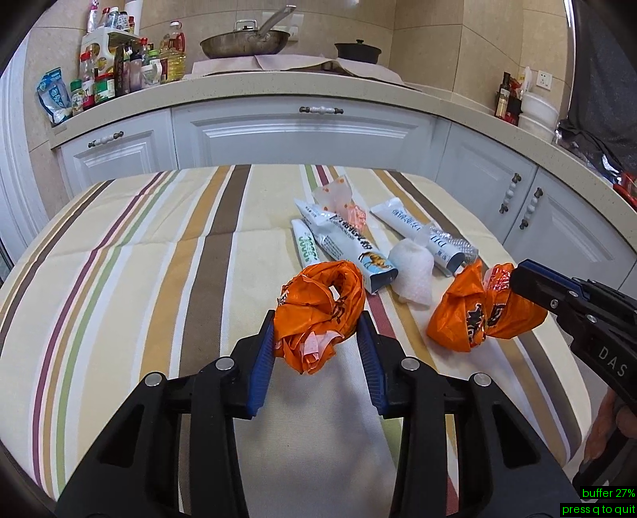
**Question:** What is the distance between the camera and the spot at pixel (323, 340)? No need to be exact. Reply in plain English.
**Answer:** It's about 0.10 m away.

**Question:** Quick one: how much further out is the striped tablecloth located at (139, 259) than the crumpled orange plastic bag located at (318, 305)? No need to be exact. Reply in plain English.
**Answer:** The striped tablecloth located at (139, 259) sits 0.10 m further back.

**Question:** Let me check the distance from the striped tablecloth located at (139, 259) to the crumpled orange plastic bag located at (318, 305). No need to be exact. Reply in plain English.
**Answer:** Just about 0.21 m.

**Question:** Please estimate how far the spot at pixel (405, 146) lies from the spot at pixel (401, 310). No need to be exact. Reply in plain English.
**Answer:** About 0.70 m, straight-line.

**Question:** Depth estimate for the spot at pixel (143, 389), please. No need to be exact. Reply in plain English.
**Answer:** I'd say 0.05 m.

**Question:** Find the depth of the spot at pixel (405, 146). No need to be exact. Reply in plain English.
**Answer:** I'd say 0.72 m.

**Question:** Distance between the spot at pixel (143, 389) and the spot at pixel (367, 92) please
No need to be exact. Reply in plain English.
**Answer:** About 0.72 m.

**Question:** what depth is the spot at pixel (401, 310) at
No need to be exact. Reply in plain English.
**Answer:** That's 0.19 m.

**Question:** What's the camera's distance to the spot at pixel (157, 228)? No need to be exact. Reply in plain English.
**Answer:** 0.25 m, roughly.

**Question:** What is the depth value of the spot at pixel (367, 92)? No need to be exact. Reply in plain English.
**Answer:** Around 0.55 m.

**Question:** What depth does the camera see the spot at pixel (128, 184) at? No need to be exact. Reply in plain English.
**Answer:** It's roughly 0.35 m from the lens.

